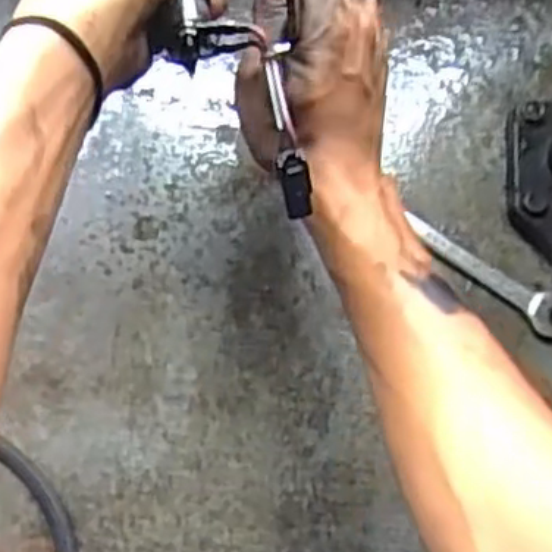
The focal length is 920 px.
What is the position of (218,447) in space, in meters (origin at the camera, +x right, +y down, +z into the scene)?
(-0.038, 0.111, 0.588)

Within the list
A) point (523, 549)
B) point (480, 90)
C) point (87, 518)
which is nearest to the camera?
point (523, 549)

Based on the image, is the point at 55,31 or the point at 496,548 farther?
the point at 496,548

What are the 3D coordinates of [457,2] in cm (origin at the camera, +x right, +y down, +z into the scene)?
(12.4, -18.8, 67.9)

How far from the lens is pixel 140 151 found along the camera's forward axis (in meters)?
0.624

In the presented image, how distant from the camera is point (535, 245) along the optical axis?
2.100 ft

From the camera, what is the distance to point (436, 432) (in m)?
0.415

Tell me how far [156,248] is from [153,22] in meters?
0.252

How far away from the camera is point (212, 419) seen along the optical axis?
591 mm

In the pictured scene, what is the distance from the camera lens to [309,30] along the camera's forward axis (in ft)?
1.554

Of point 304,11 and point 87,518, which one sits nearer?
point 304,11

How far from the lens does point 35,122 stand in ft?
1.066

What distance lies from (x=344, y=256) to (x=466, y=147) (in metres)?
0.221

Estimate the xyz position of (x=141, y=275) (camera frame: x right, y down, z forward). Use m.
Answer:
(-0.089, 0.000, 0.606)

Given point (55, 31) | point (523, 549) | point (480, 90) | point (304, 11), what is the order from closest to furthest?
1. point (55, 31)
2. point (523, 549)
3. point (304, 11)
4. point (480, 90)

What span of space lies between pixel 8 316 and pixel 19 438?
0.283m

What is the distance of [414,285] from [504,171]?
0.222 metres

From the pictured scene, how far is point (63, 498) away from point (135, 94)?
0.275 meters

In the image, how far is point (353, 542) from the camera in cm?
58.3

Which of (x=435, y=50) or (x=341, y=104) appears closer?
(x=341, y=104)

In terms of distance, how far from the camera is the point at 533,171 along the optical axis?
638 millimetres

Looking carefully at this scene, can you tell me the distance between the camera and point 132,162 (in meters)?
0.622

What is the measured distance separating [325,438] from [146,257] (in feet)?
0.550
